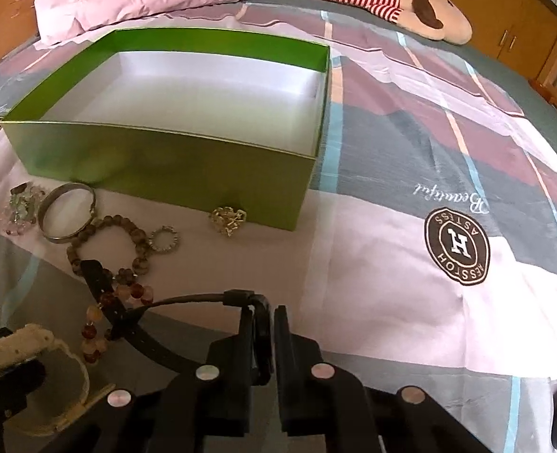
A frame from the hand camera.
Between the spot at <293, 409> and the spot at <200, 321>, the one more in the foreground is the spot at <293, 409>.
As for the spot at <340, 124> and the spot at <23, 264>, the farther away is the spot at <340, 124>.
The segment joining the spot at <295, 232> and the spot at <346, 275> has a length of 4.9cm.
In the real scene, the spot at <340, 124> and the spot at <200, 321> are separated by 24.6cm, point to point.
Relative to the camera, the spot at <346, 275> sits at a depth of 20.3cm.
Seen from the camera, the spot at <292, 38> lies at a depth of 27.2cm.
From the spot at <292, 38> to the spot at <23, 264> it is 33.7cm.
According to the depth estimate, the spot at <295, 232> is 21.6cm from the camera.
